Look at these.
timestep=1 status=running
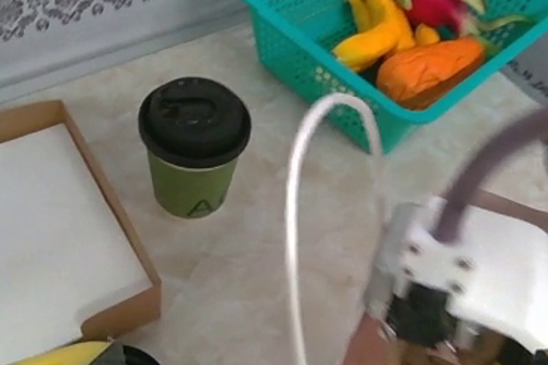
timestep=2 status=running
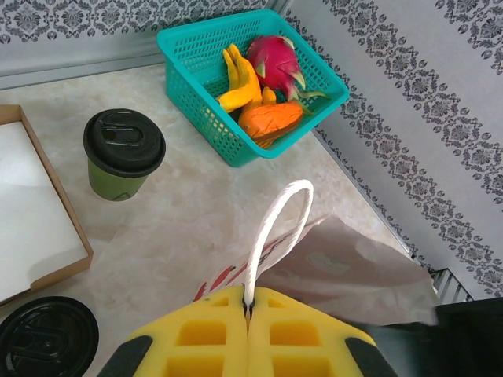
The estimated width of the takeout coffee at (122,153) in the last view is 8.4 cm.
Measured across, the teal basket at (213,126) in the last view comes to 26.7 cm.
